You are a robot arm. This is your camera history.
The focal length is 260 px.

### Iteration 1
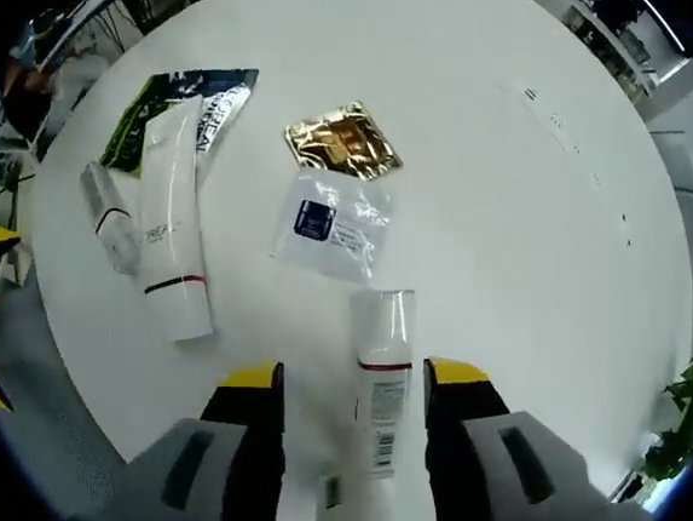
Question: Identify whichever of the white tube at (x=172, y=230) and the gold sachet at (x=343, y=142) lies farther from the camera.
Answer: The gold sachet.

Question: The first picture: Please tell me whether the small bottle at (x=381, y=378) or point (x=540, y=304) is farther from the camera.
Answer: Point (x=540, y=304).

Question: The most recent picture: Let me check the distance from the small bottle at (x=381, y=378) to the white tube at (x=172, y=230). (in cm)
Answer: 14.6 centimetres.


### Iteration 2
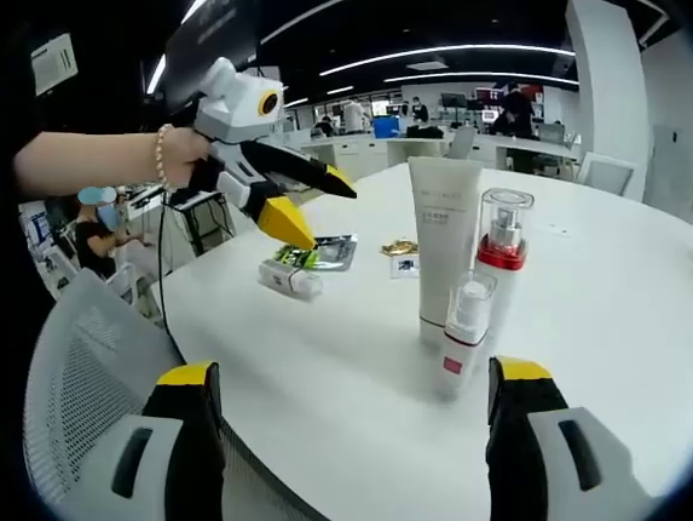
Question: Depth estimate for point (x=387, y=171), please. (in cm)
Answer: 104.5 centimetres.


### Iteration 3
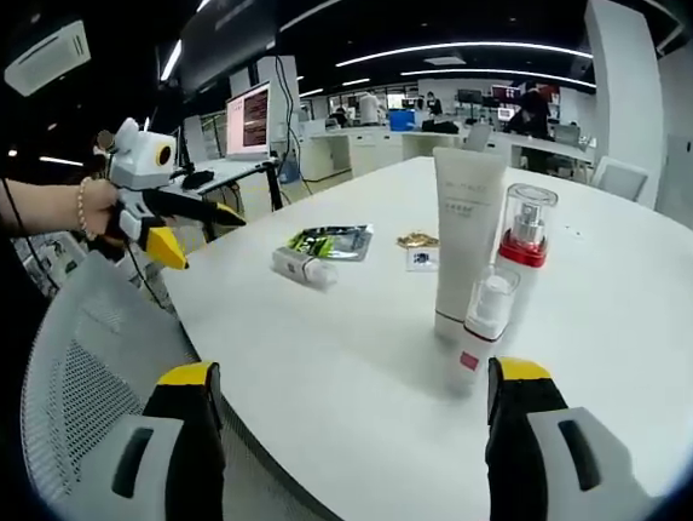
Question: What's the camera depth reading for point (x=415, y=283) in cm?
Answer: 34.3 centimetres.

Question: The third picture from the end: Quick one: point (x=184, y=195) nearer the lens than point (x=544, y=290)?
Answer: Yes.

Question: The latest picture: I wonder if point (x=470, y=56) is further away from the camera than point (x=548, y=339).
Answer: Yes.

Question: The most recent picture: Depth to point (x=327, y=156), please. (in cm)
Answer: 378.1 centimetres.

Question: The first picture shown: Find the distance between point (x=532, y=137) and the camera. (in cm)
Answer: 17.7 centimetres.

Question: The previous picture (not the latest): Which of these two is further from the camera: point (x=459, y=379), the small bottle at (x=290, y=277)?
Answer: The small bottle at (x=290, y=277).

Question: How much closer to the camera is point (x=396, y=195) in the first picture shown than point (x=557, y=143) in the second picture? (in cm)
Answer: 225.4 centimetres.

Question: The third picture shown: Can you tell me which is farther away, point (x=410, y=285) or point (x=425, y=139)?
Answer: Point (x=425, y=139).

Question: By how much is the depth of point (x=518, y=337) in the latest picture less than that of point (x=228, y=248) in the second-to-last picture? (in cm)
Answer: 34.6 centimetres.

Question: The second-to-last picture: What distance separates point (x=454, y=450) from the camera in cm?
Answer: 15.1 centimetres.

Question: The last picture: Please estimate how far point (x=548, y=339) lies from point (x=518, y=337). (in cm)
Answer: 4.1 centimetres.

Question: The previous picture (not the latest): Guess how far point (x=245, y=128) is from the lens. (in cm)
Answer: 19.8 centimetres.

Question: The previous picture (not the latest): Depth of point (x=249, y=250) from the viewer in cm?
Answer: 53.9 centimetres.

